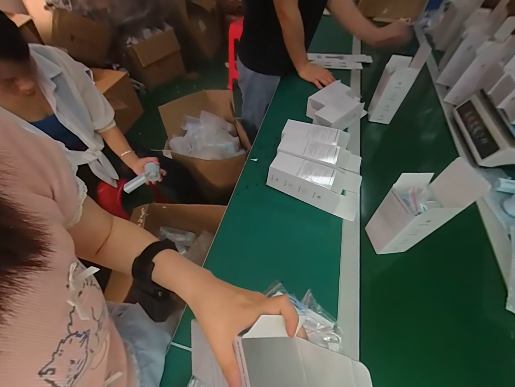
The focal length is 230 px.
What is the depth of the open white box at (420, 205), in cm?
47.0
